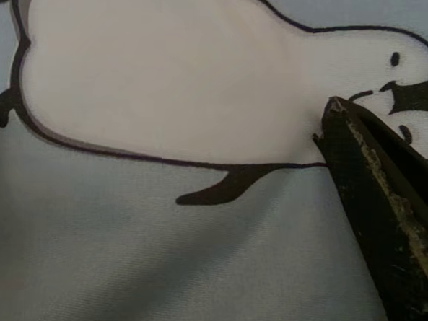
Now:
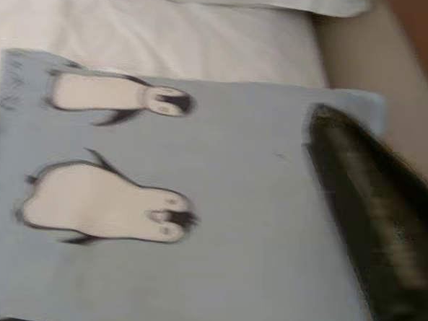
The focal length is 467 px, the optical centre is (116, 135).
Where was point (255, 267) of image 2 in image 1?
out of view
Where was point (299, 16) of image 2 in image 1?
out of view
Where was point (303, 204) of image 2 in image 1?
out of view
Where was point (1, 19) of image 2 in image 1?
out of view
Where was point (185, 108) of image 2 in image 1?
out of view
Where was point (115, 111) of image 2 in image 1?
out of view
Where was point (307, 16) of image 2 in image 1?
out of view
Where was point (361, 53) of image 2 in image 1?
out of view
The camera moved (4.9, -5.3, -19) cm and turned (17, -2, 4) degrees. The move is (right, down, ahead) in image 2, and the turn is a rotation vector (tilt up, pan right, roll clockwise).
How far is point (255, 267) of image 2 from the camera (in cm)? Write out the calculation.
In image 1: out of view, so can't triangulate
Depth by eye ≈ 28.3 cm
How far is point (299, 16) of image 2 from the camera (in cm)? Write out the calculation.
In image 1: out of view, so can't triangulate
Depth by eye ≈ 77.0 cm
